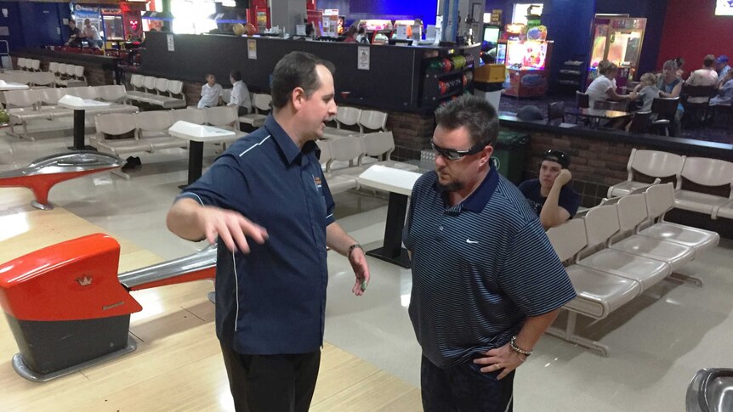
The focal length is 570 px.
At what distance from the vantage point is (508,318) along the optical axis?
186 cm

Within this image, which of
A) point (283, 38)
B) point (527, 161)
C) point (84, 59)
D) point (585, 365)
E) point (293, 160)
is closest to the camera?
point (293, 160)

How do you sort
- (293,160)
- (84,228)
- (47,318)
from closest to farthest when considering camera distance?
(293,160), (47,318), (84,228)

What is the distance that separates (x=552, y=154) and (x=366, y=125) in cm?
457

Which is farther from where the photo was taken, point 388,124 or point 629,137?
point 388,124

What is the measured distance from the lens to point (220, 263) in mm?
1804

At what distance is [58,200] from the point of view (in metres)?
6.46

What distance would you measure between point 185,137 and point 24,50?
1459 centimetres

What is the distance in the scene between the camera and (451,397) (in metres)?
2.04

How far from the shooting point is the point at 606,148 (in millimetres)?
6543

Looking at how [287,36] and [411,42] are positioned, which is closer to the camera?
[411,42]

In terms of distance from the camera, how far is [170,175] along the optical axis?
25.4 ft

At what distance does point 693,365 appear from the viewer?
11.7 feet

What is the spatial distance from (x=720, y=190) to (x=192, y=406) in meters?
5.61

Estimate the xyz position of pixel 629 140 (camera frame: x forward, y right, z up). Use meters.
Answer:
(6.36, 2.95, 0.73)

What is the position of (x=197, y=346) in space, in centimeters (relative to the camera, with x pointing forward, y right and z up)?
(352, -105, -87)

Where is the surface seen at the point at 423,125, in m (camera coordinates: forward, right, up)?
(7.66, 0.76, 1.09)

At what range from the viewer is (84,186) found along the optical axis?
706 cm

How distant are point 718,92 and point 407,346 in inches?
433

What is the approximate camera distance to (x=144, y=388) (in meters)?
3.08

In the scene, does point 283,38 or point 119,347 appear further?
point 283,38

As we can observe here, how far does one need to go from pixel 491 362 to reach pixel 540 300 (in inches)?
10.8

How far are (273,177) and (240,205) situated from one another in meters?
0.13
